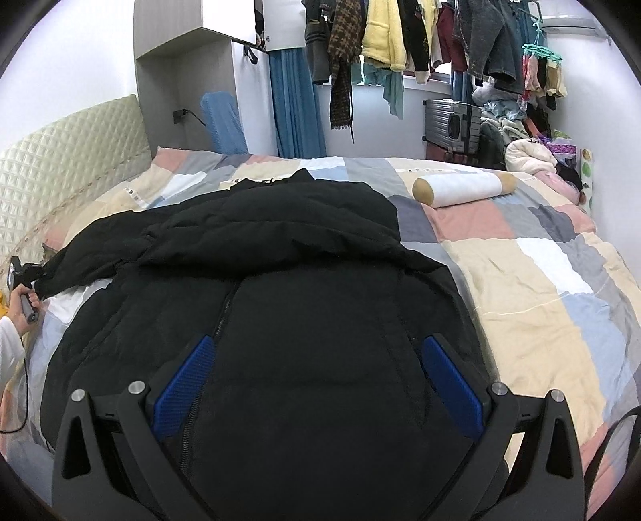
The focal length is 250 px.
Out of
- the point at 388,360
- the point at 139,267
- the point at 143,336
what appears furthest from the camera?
the point at 139,267

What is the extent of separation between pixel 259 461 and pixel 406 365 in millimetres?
153

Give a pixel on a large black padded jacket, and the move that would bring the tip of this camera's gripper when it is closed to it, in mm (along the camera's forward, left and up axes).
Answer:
(289,281), offset (178, 37, 15)

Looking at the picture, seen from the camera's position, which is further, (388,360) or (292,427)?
(388,360)

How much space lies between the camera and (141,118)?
0.899 meters

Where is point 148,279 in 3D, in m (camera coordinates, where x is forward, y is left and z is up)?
(0.339, 0.279, -0.027)

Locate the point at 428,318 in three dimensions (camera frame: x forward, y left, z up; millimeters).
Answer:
(245, -120, -59)

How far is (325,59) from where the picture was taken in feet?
3.964

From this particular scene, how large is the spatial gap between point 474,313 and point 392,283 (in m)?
0.118

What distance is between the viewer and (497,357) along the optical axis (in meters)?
0.214

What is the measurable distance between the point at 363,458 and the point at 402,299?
0.183 metres

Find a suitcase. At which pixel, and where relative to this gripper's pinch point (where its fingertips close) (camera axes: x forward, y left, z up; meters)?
(453, 124), offset (1.291, -1.010, 1.071)

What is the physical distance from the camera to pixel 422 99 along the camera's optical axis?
1774 millimetres

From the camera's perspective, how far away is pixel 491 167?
144.9 centimetres

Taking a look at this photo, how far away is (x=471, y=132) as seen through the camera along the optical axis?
1.400 metres

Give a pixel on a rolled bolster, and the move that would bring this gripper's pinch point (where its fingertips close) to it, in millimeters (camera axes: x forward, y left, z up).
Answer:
(461, 186), offset (385, -354, 226)

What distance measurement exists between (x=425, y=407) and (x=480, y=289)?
221 mm

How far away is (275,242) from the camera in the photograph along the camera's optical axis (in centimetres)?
31.4

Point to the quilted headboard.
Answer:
[60, 160]

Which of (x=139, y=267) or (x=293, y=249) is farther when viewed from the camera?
(x=139, y=267)

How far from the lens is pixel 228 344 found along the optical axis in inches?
9.14
